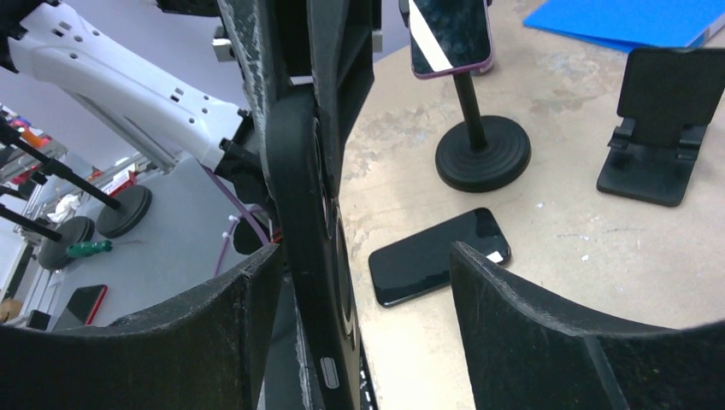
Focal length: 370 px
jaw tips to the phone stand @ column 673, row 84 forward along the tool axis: 18.6 centimetres
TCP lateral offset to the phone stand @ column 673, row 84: 25.0 centimetres right
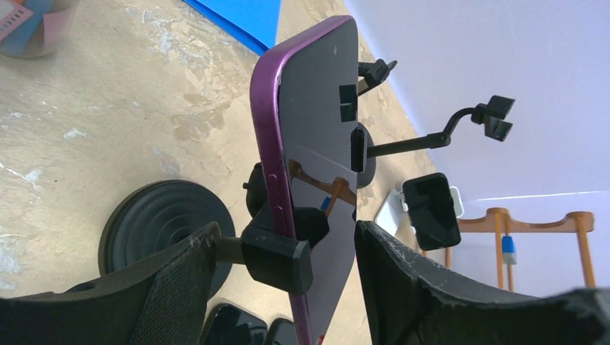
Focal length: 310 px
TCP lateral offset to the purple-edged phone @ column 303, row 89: 0.6 centimetres right
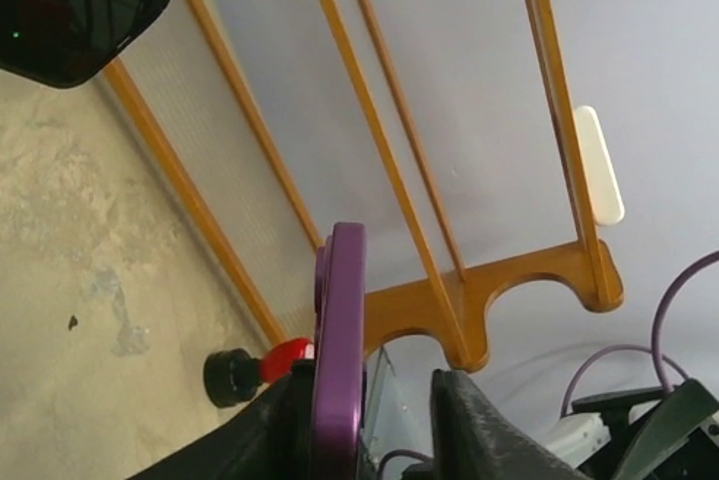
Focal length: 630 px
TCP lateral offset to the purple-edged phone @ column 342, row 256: 0.7 centimetres left
